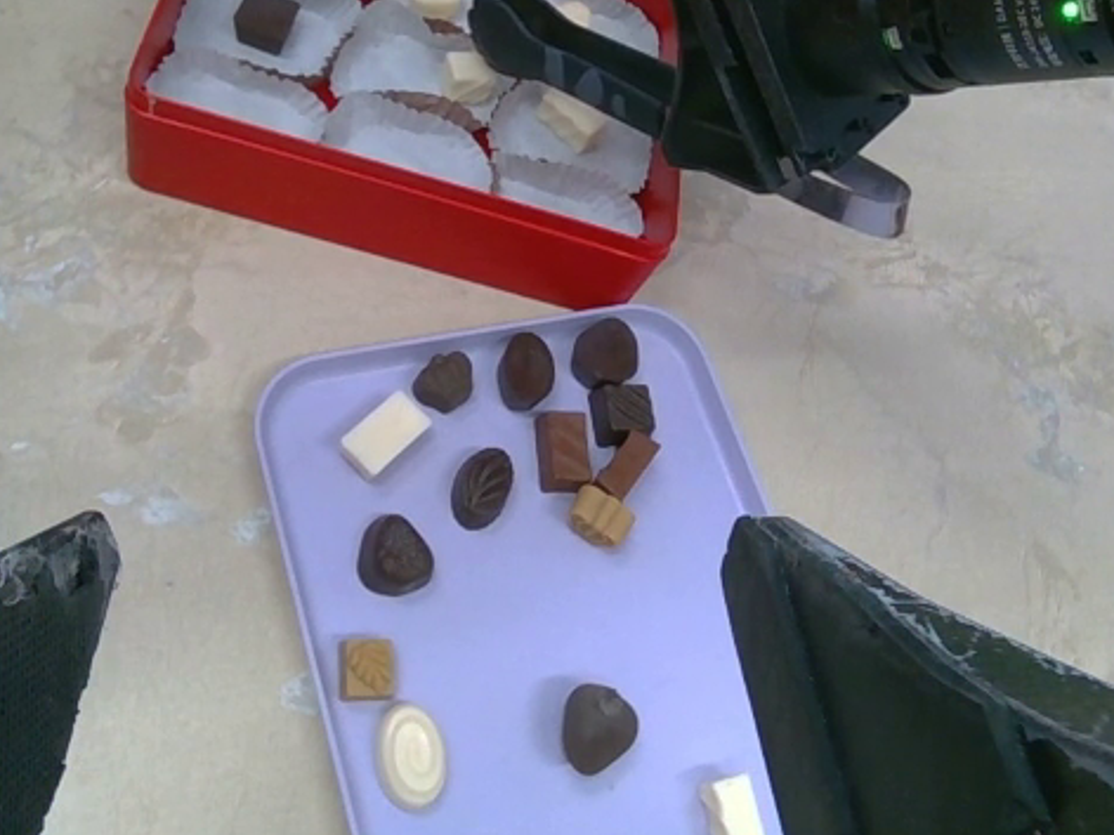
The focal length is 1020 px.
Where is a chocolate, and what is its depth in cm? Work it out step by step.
Pixel: (392, 562)
Edges: (365, 531), (420, 586)
Apparent span = sqrt((420 - 365)**2 + (586 - 531)**2) = 78 px
True span ~ 3.1 cm
Depth = focal length * true span / apparent span = 1020 * 3.1 / 78 = 40.5 cm
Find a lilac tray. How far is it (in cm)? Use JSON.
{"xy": [544, 614], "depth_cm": 42.7}
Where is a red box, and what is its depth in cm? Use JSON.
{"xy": [211, 161], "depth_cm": 43.6}
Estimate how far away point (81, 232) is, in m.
0.443
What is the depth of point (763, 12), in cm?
32.6
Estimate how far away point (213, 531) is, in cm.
40.6
